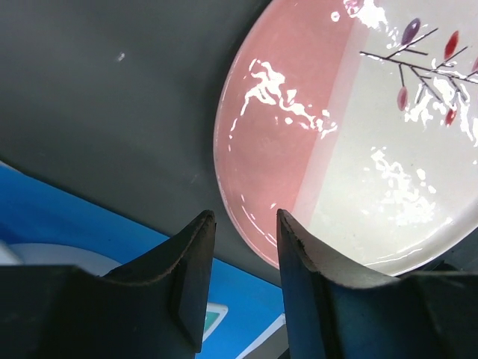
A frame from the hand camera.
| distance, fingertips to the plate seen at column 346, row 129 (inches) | 3.0 |
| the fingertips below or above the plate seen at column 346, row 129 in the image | below |
